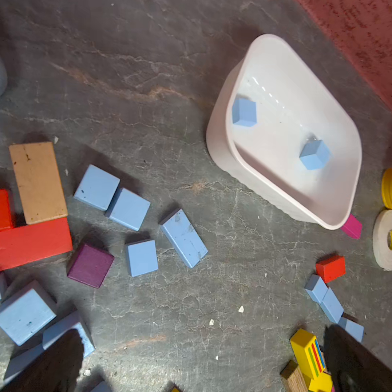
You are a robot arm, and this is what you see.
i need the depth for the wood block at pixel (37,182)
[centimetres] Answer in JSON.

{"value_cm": 19.7}

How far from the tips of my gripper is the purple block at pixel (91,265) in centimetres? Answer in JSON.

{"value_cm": 15.6}

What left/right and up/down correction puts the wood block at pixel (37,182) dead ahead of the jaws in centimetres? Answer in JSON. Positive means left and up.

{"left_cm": 13.3, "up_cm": 1.1}

